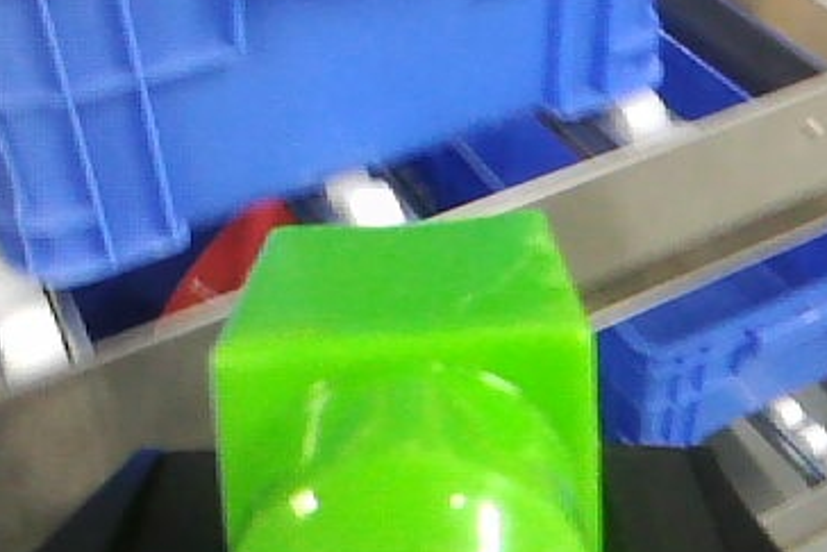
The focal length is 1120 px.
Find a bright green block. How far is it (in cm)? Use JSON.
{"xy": [396, 371], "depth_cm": 9.6}
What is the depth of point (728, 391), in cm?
95.2
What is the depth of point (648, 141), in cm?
52.4
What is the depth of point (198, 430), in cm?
47.0
